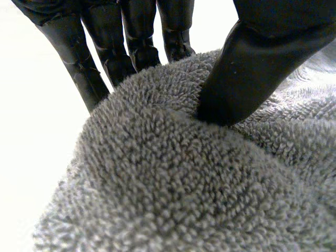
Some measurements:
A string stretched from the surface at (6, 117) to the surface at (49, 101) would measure 0.090 m.
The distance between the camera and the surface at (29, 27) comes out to 0.469 m.
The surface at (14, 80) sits 0.462 m from the camera.
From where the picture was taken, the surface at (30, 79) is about 0.475 m away.
